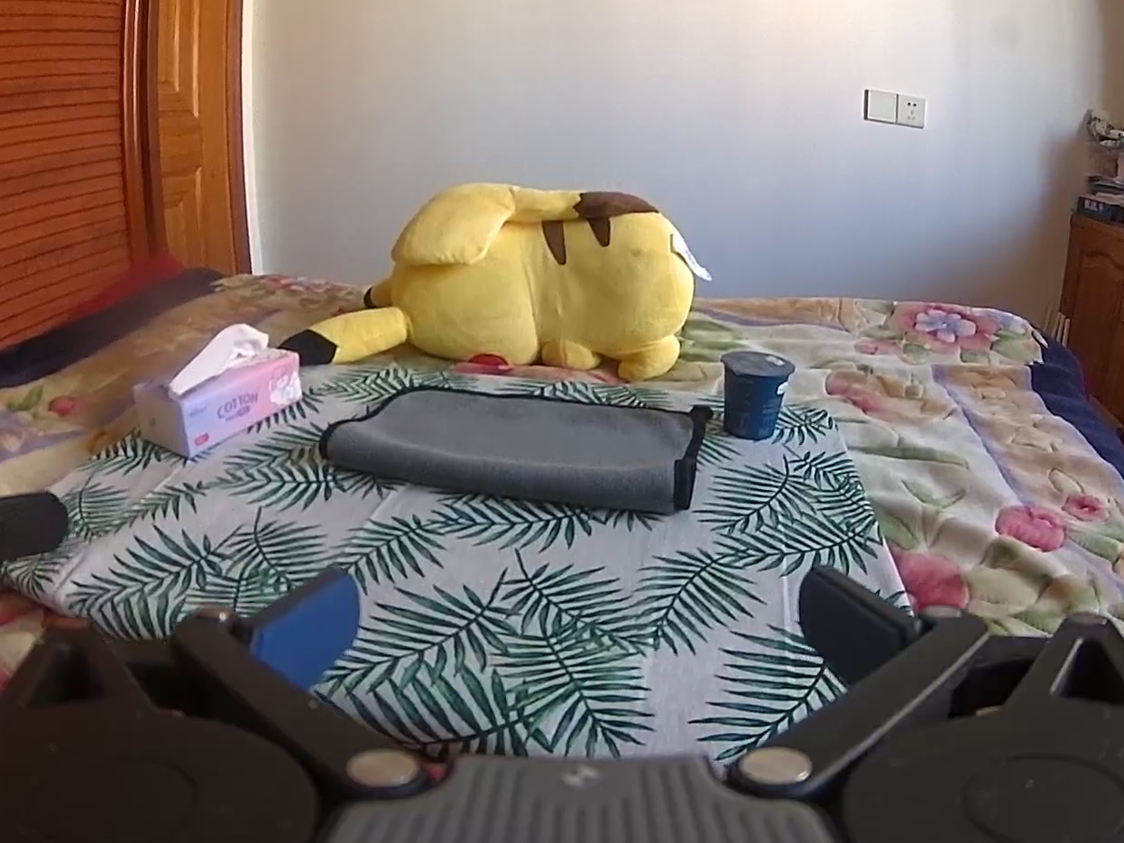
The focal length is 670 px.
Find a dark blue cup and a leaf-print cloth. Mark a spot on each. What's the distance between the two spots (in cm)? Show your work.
Dark blue cup: pixel (757, 379), depth ≈ 56.1 cm
Leaf-print cloth: pixel (521, 627), depth ≈ 35.1 cm
Offset in the image plane ≈ 23.4 cm
Depth offset = 56.1 - 35.1 = 21.0 cm
Total distance = √(offset in the image plane² + depth offset²) = √(23.4² + 21.0²) = 31.4 cm
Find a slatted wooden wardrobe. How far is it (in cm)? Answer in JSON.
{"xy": [60, 114], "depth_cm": 68.7}
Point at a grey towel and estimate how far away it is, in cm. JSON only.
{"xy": [491, 444], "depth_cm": 53.3}
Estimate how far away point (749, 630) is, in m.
0.353
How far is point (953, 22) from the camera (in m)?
1.330
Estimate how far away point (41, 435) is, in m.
0.531
